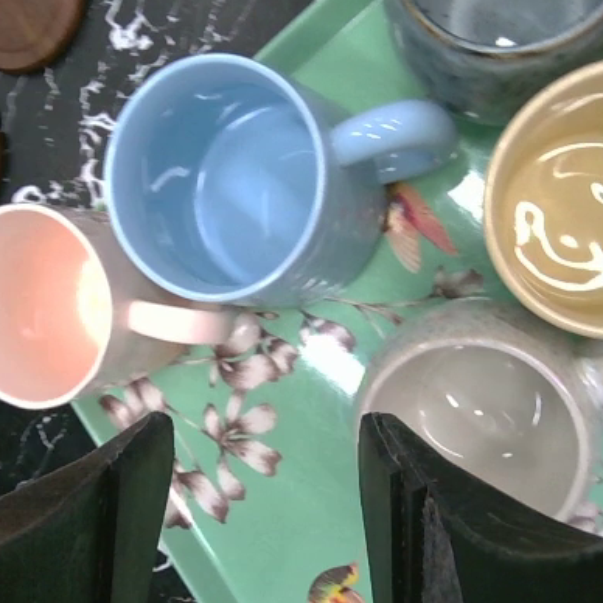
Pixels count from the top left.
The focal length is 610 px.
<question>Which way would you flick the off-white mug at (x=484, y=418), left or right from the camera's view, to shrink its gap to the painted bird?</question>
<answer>Left</answer>
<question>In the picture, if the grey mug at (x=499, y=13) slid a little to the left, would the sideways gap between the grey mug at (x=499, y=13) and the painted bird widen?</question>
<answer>No</answer>
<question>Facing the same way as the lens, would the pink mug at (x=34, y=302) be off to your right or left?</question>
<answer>Left</answer>
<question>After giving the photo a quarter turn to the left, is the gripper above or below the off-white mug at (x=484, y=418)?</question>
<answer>Below</answer>
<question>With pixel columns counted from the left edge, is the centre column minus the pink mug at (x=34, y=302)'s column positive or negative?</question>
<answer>Positive</answer>
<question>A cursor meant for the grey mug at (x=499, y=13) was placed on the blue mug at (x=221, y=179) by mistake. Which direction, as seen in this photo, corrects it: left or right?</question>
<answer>Right</answer>
